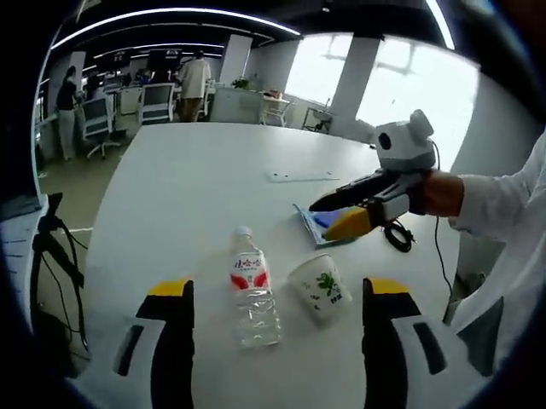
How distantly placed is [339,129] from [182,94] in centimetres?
263.8

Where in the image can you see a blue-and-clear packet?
[317,223]

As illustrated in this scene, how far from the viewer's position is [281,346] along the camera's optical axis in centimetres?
17.6

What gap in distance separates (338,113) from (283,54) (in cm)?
290.7

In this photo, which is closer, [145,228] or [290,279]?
[290,279]

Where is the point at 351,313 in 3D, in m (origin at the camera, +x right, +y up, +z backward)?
(0.119, -0.178, -0.233)

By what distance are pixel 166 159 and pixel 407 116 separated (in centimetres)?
282.0

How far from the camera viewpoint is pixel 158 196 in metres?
0.33

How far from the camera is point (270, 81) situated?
175.24 inches

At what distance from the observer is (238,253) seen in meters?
0.23

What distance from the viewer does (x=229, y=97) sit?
134.2cm

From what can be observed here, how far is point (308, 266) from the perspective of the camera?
224 mm

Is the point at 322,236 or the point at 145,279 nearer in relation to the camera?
the point at 145,279

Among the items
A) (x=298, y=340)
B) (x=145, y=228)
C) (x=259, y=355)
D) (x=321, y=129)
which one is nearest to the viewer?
(x=259, y=355)

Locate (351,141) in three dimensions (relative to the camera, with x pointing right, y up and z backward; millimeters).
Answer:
(623, 530, -1388)

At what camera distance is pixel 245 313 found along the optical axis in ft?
0.56

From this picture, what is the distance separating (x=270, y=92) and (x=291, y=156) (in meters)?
3.38

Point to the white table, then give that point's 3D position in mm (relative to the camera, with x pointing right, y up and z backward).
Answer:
(188, 179), at (-222, 58, -405)

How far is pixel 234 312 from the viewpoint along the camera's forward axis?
201 millimetres
